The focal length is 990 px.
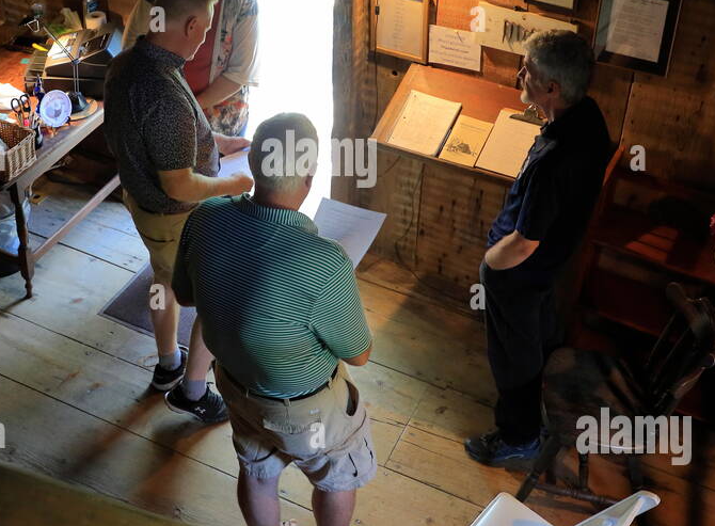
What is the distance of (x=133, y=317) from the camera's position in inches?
194

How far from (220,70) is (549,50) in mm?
1636

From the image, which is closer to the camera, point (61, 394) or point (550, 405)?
point (550, 405)

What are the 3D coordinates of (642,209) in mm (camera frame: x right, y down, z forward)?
(1259, -238, 4417)

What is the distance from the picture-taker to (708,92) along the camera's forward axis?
13.3ft

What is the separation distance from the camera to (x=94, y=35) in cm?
521

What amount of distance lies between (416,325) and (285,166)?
2.35 meters

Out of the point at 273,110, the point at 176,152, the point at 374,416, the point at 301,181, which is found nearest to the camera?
the point at 301,181

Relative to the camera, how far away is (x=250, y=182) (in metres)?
3.91

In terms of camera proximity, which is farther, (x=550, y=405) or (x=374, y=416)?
(x=374, y=416)

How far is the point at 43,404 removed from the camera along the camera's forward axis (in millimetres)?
4458

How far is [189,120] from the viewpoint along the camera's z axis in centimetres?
361

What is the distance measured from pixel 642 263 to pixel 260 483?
76.6 inches

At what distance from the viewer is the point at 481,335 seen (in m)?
4.98

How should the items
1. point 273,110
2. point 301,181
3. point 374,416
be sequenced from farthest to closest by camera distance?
1. point 273,110
2. point 374,416
3. point 301,181

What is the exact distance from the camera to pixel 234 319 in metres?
2.85

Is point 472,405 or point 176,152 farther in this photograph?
point 472,405

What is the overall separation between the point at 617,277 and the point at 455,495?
4.03 ft

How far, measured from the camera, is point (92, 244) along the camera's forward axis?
5372 mm

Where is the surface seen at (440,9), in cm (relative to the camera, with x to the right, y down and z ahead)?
(38, -116, 447)

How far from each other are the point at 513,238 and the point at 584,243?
0.77 m

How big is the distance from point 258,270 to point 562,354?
1.68 metres

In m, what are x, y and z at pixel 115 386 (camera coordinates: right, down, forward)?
(-1.12, 0.57, 4.57)
